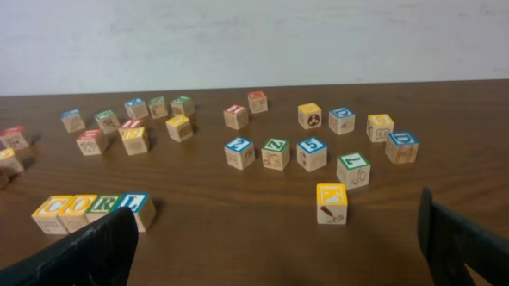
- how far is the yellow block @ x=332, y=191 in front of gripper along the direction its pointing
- 166 millimeters forward.
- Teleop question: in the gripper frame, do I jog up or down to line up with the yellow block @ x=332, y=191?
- Go down.
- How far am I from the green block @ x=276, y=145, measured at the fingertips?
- I estimate 280 millimeters.
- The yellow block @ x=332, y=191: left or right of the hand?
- I'd say right.
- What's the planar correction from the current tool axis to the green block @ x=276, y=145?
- It's 3 millimeters right and 103 millimeters down in the gripper's frame.
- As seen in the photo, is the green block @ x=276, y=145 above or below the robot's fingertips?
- The green block @ x=276, y=145 appears above the robot's fingertips in the photo.
